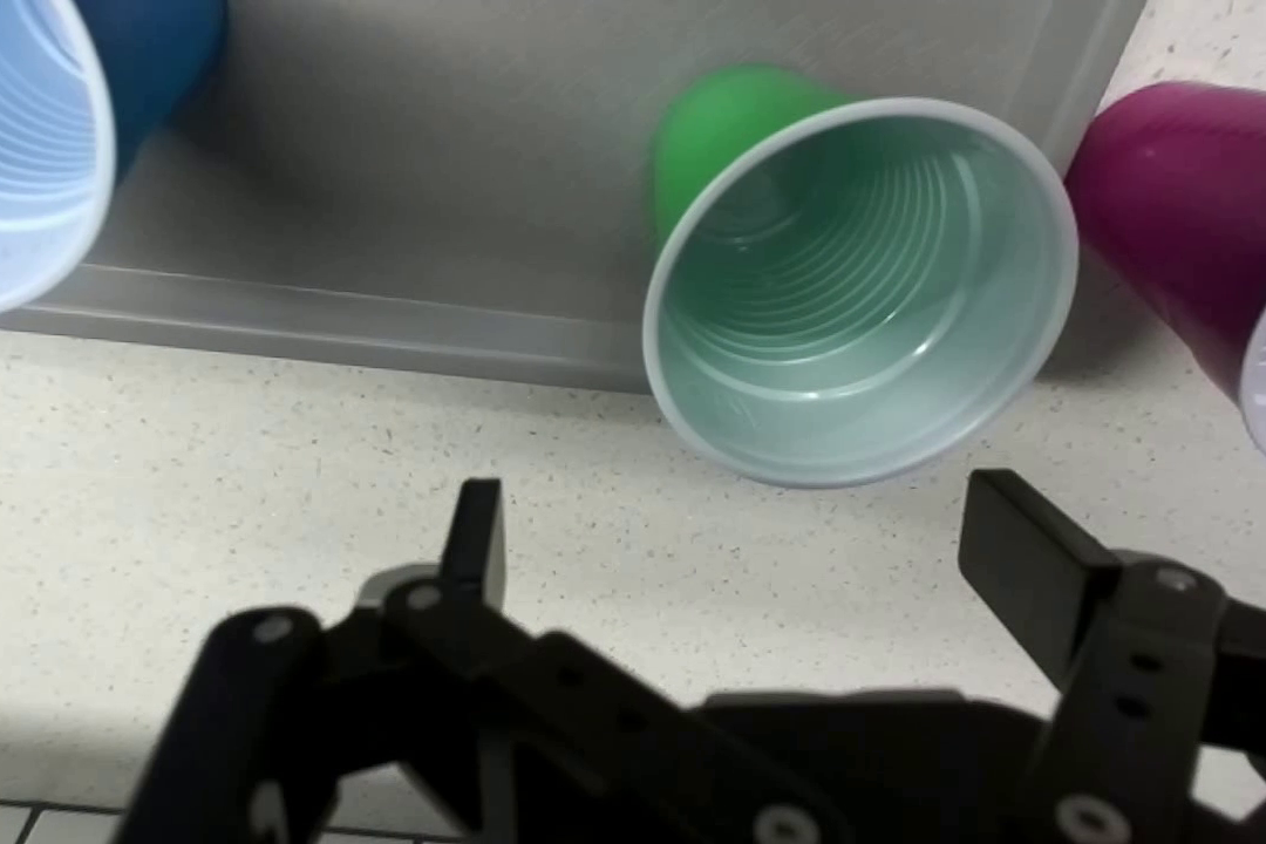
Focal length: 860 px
<question>Taking x as the pixel column, increasing rightward, which object would argmin over x return: the green plastic cup at (864,283) or the magenta cup at (1192,171)?</question>
<answer>the green plastic cup</answer>
<question>To grab the green plastic cup at (864,283) from the side while staying clear of the magenta cup at (1192,171), approach from its right or left side, camera's view?</question>
<answer>left</answer>
